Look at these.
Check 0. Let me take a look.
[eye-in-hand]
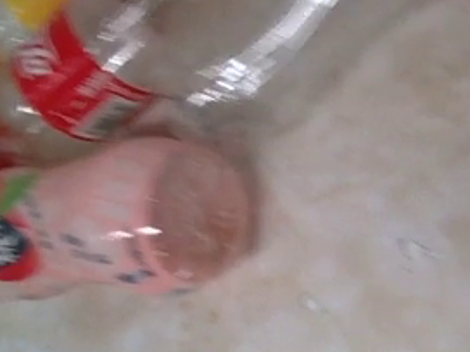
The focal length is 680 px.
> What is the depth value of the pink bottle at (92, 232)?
around 10.9in
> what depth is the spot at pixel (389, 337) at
around 9.9in
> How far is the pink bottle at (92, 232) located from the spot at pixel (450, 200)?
around 5.4in
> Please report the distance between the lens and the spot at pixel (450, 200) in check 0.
around 9.7in
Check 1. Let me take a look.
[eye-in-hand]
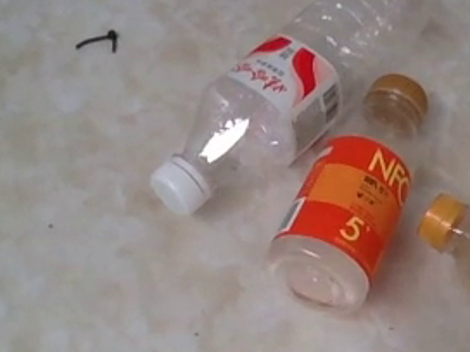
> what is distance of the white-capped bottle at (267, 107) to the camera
around 15.7in
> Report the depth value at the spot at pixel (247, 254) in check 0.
around 12.2in
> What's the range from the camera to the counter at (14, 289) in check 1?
around 16.2in
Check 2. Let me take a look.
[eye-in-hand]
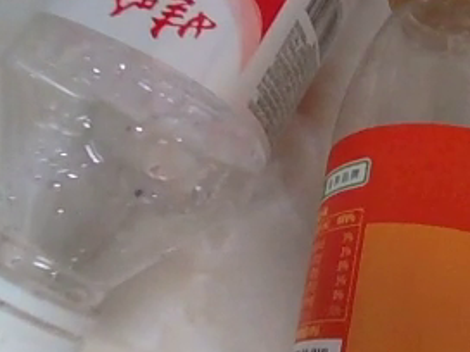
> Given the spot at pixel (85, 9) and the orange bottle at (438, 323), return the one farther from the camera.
the spot at pixel (85, 9)
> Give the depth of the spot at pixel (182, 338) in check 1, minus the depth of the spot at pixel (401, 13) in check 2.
8.1in
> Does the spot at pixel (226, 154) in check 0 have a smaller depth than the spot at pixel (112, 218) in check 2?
no
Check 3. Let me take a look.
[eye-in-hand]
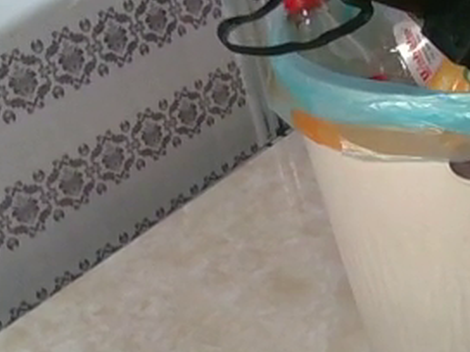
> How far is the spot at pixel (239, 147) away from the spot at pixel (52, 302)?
around 14.0in
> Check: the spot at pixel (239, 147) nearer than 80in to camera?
yes
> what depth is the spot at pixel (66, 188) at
around 33.4in
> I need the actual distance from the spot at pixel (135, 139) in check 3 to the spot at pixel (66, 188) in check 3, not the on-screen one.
around 4.2in
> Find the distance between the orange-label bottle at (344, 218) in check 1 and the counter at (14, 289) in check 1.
around 7.7in
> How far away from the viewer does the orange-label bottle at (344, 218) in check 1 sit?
around 13.7in
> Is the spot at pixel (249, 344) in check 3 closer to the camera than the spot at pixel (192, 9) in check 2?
no
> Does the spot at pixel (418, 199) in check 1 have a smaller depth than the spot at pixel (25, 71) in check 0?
no
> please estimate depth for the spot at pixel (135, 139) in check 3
around 35.1in
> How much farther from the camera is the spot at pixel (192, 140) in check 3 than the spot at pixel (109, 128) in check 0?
23.4in
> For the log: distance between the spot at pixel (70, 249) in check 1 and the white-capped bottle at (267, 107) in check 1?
around 5.7in
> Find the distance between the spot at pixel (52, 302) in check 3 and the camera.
around 30.6in
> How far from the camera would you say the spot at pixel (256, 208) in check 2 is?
around 8.0in
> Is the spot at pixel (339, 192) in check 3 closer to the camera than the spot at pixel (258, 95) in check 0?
no
